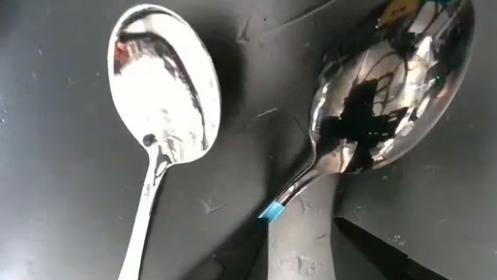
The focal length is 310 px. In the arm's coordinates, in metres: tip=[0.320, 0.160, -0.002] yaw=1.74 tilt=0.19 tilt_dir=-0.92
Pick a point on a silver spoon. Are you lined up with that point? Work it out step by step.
Silver spoon: pixel (393, 74)
Where the gripper would land: (300, 218)
Offset right in the image ≈ 0.024 m
Offset up in the image ≈ 0.053 m
Image right, in the arm's axes = (cos(yaw), sin(yaw)) = (cos(1.74), sin(1.74)) = (-0.168, 0.986)
Image up, in the arm's axes = (-sin(yaw), cos(yaw)) = (-0.986, -0.168)
Move = offset right * image right + offset up * image up = 0.024 * (-0.168, 0.986) + 0.053 * (-0.986, -0.168) = (-0.056, 0.015) m
Target = tip + move = (0.320, 0.160) + (-0.056, 0.015) = (0.264, 0.175) m
Distance to move = sqrt((-0.056)^2 + 0.015^2) = 0.058 m
Lined up (within 0.02 m)? 0.058 >= 0.02, so no
